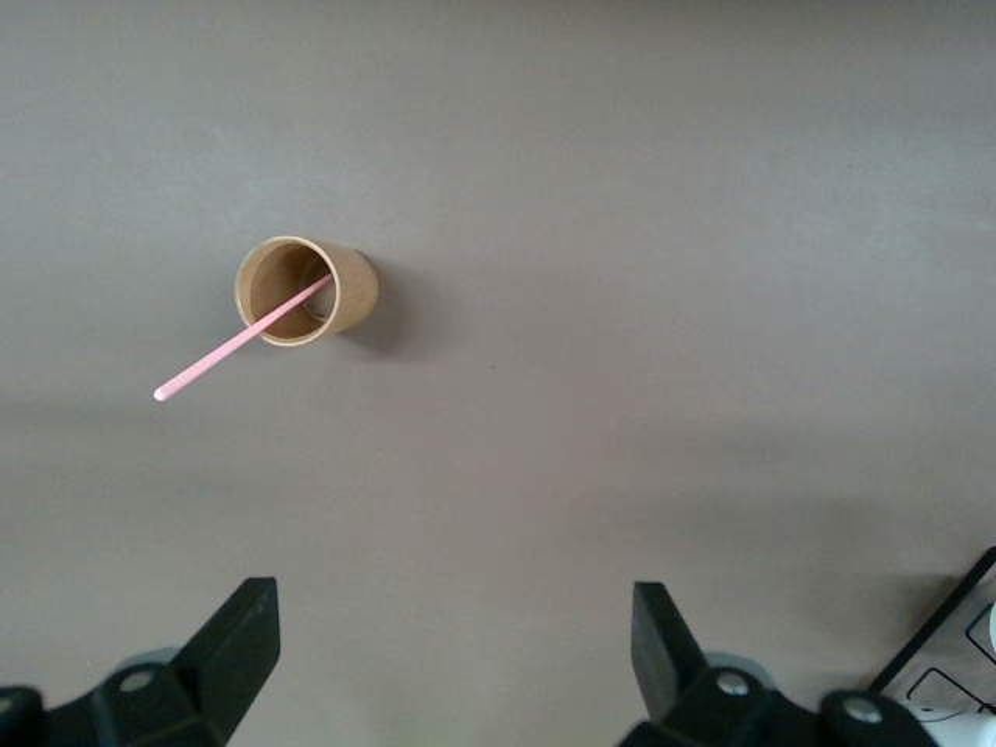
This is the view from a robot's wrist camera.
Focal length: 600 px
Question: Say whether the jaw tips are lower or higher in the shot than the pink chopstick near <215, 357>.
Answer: Lower.

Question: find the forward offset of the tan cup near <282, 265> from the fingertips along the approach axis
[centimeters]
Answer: About 35.7 centimeters.

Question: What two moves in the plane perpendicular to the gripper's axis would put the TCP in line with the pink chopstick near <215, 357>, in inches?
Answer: 7.4 inches to the left / 1.7 inches up.

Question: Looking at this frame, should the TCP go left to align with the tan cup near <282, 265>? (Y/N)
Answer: Y.

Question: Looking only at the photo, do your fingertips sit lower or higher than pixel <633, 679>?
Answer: Higher.

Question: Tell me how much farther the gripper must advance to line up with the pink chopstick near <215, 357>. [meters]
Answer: About 0.265 meters.

